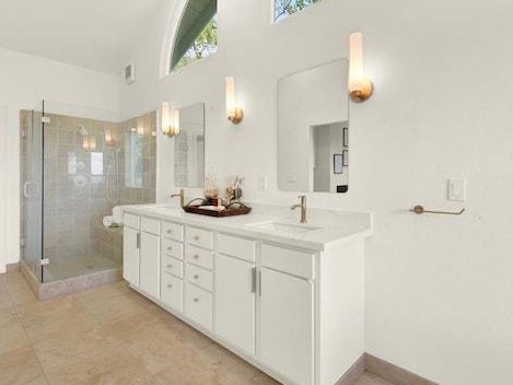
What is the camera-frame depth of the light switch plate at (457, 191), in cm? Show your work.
Edge pixels: (456, 178), (456, 201)
Real size across the view ≈ 12.1 cm
Apparent size = 201 - 178 = 23 px
Focal length ≈ 290 px
Distance from the camera = focal length × real size / apparent size = 290 × 12.1 / 23 = 152.6 cm
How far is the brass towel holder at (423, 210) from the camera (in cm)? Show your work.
Edge pixels: (409, 209), (464, 211)
Real size across the view ≈ 30.3 cm
Apparent size = √((464 - 409)² + (211 - 209)²) = 55 px
Distance from the camera = focal length × real size / apparent size = 290 × 30.3 / 55 = 159.8 cm
